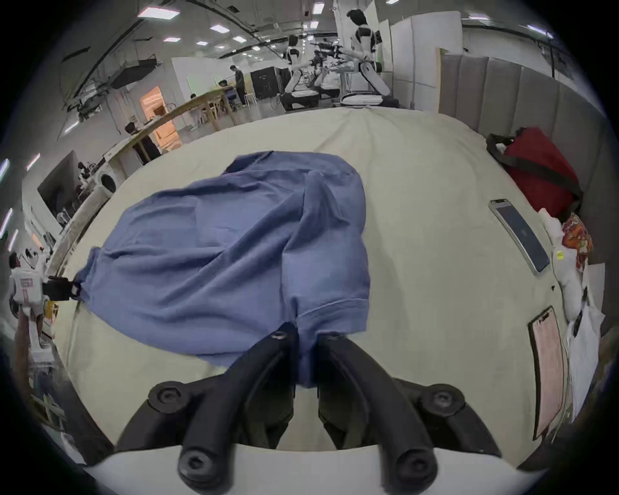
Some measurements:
The actual distance between the spot at (364, 172) and the spot at (418, 274) is close to 0.188 m.
The actual distance between the spot at (386, 121) and the spot at (445, 149) is close to 0.255 m.
The actual distance between the spot at (222, 310) and the spot at (361, 109) is close to 0.862 m.
Between the spot at (445, 149) and the spot at (418, 274), the lens is nearest to the spot at (418, 274).
The z-distance from the camera to the spot at (402, 375) is 0.105 m.
Looking through the camera, the spot at (386, 121) is about 0.475 m away.
